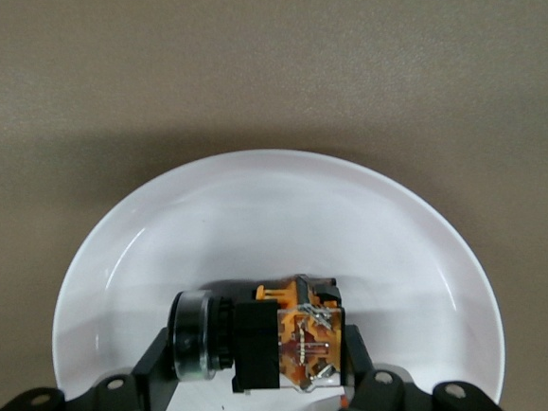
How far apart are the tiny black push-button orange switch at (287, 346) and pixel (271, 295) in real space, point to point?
Somewhere around 2.0 centimeters.
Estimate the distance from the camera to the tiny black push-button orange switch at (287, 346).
Close to 13.7 centimeters.
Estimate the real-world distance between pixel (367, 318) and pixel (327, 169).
roughly 7.0 centimeters
